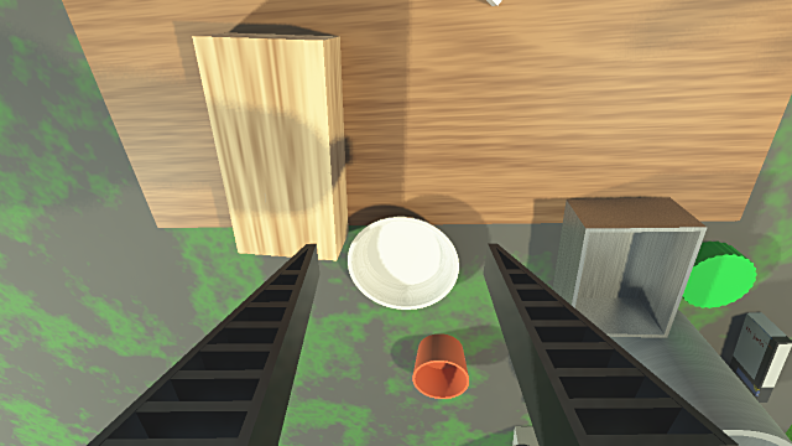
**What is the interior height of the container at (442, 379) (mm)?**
25mm

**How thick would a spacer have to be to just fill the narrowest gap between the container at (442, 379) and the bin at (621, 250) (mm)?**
76mm

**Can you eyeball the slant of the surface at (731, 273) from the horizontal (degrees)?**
0°

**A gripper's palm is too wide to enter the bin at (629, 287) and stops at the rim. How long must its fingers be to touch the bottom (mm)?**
34mm

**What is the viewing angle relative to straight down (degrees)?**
29°

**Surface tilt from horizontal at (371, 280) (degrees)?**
59°

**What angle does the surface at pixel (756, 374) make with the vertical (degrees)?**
1°

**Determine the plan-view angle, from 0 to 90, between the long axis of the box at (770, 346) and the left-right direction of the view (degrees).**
80°

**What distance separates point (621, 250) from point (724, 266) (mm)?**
56mm

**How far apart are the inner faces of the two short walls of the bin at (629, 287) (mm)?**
73mm

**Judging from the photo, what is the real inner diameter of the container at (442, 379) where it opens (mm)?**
39mm

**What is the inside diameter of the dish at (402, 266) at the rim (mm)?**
68mm

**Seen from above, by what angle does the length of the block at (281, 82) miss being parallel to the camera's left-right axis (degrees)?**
89°

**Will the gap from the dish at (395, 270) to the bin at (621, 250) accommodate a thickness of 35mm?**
yes

